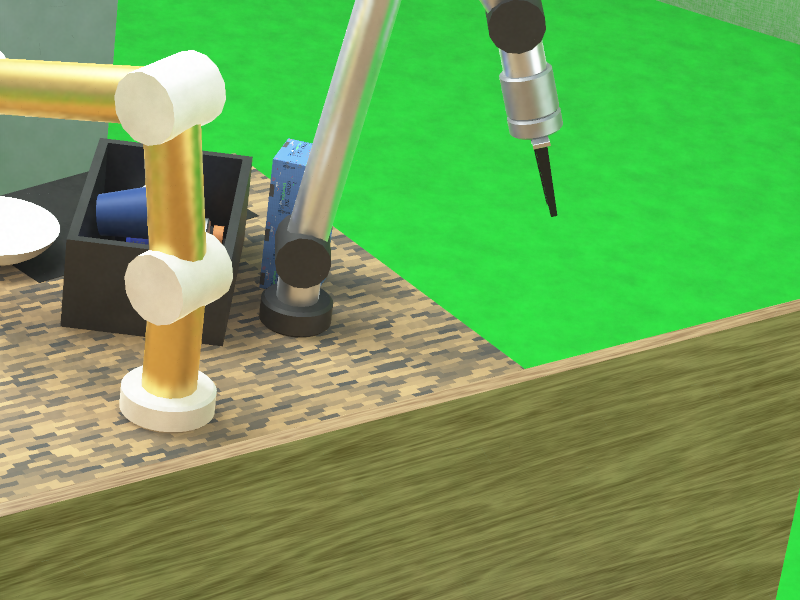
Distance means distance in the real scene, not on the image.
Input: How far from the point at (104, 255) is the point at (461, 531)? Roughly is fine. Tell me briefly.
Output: approx 0.8 m
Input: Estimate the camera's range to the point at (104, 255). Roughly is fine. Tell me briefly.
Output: Estimated at 3.3 m.
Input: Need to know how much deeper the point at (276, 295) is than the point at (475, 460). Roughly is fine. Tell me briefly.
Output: by 0.7 m
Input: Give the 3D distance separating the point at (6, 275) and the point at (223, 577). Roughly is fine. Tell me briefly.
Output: About 1.0 m, straight-line.
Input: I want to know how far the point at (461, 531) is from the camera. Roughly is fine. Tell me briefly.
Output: 2.8 m from the camera.
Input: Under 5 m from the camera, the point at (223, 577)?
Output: yes
